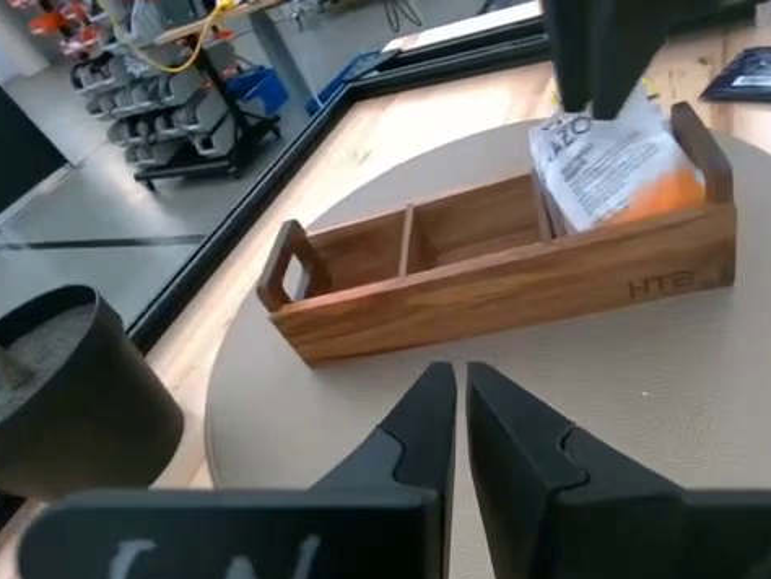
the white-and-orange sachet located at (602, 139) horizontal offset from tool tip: right: 7.8 centimetres
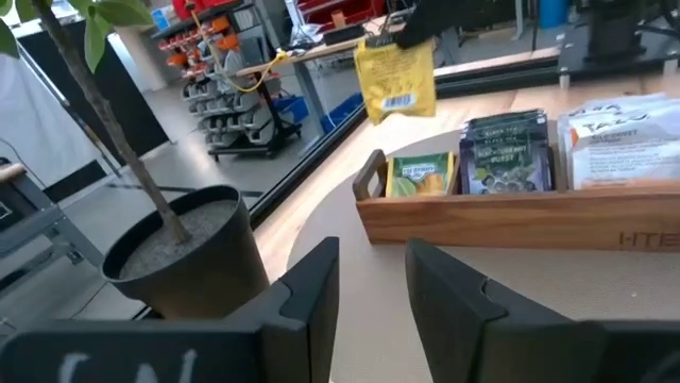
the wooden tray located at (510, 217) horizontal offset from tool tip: right: 11.4 centimetres
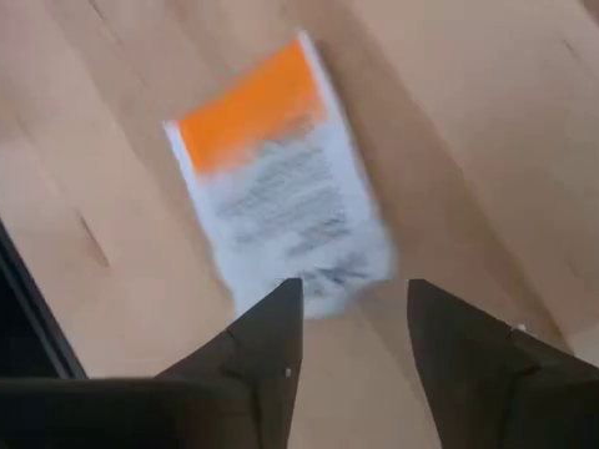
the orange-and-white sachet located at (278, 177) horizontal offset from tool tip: left: 2.4 centimetres
